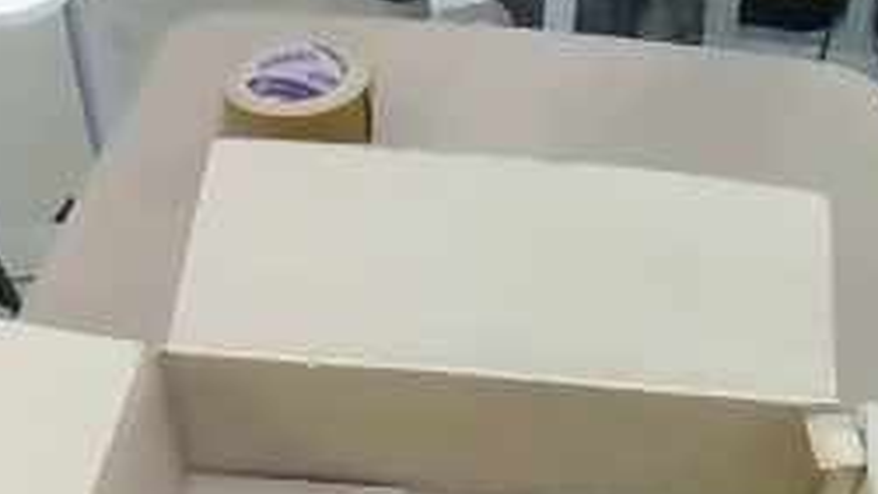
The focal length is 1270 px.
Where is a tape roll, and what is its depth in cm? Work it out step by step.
Position in the image: (309, 92)
Edge pixels: (225, 92), (372, 92)
Apparent span = 372 - 225 = 147 px
Real span: about 10.4 cm
Distance from the camera = focal length * real span / apparent span = 1270 * 10.4 / 147 = 89.9 cm
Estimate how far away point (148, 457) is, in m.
0.627
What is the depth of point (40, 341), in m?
0.610
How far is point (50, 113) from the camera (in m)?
2.416
